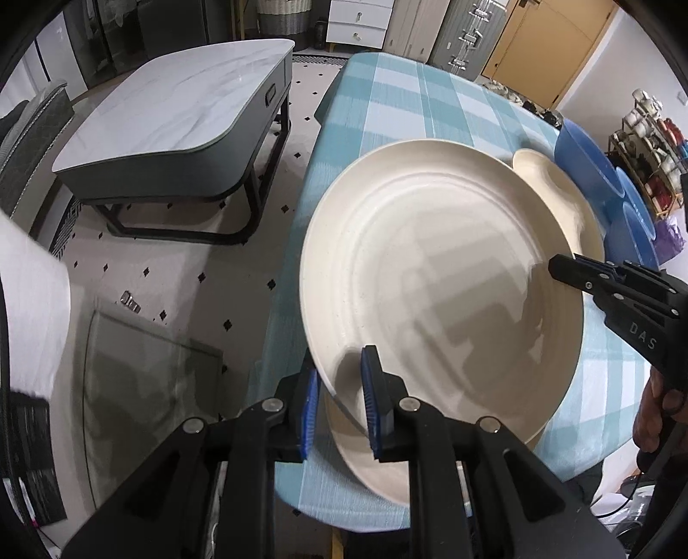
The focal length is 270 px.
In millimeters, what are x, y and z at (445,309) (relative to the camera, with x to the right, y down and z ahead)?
(60, 15, 143)

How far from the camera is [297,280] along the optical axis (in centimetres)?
18.5

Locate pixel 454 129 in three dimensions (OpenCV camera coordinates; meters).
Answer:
(0.153, -0.211, 0.289)

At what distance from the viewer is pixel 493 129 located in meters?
0.314

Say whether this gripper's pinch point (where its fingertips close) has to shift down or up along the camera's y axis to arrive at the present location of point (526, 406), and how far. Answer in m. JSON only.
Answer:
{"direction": "down", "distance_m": 0.042}

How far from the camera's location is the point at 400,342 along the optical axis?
0.135 metres

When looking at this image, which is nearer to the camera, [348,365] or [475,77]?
[348,365]

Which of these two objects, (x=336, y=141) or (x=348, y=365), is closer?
(x=348, y=365)

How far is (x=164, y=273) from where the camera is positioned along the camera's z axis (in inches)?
23.44

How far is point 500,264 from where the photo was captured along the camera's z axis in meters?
0.156

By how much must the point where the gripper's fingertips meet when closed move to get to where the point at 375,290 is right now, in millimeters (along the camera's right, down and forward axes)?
(18, -32, 10)

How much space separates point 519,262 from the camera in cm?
15.8

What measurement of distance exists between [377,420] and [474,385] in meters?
0.097

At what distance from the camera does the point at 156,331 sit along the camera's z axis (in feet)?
0.732

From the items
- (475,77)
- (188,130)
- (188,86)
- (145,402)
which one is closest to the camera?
(145,402)

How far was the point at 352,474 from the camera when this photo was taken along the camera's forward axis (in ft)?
0.469

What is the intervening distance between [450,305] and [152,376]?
0.920ft

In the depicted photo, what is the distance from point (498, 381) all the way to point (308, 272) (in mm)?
133

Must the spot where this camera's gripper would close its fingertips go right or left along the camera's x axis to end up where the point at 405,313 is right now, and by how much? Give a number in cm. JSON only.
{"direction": "right", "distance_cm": 3.5}

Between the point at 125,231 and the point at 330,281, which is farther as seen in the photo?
the point at 125,231

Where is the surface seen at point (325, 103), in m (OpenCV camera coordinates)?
(-0.034, -0.369, 0.445)

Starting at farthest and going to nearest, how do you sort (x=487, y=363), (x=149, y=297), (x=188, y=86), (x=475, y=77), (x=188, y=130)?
(x=475, y=77) → (x=149, y=297) → (x=188, y=86) → (x=188, y=130) → (x=487, y=363)

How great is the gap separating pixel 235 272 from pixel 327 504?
58.3 centimetres

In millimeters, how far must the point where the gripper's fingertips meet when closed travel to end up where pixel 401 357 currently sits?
32

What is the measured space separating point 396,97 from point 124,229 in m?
0.805

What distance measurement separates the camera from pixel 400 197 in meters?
0.152

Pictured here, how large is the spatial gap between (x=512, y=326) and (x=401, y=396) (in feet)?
0.378
